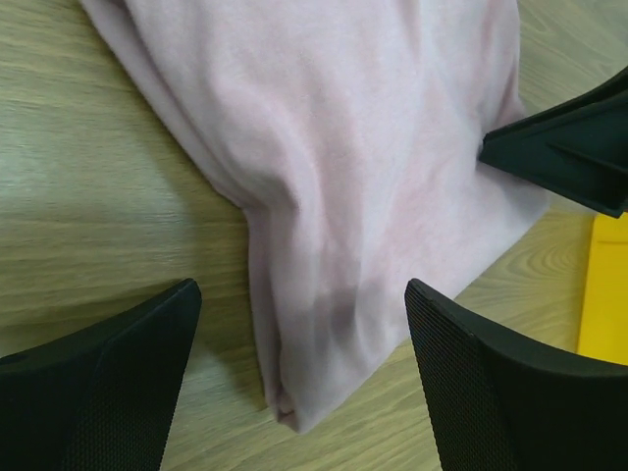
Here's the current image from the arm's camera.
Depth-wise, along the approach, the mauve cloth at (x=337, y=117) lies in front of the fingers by 46 millimeters.
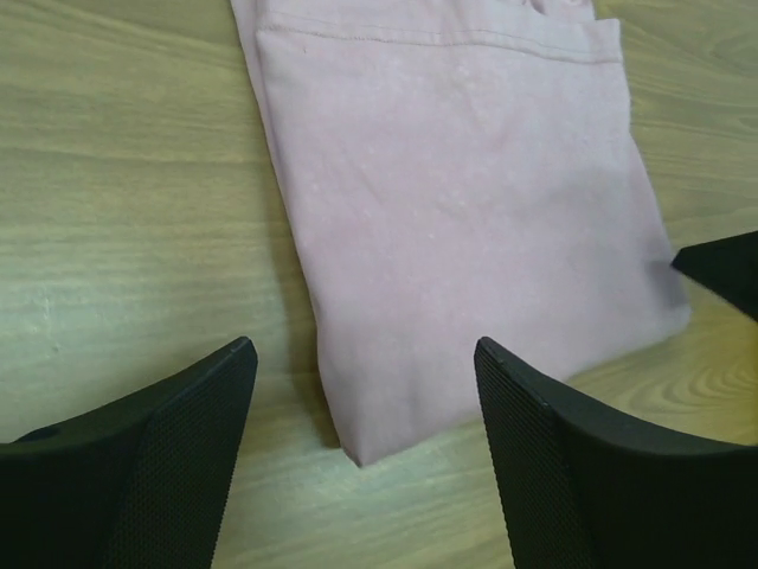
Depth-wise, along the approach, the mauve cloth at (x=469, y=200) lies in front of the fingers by 103 millimeters.
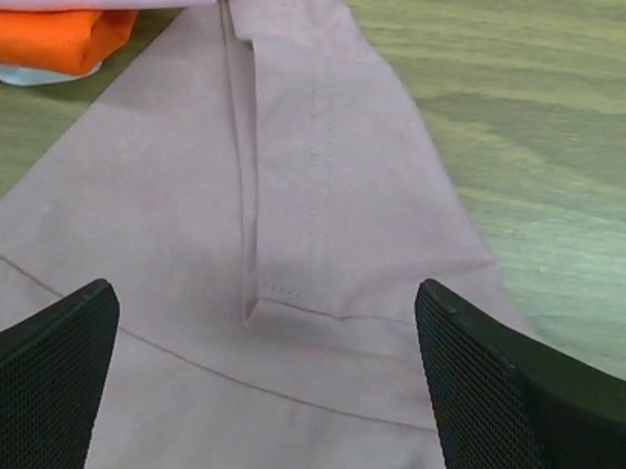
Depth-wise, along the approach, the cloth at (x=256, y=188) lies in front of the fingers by 68 millimeters.
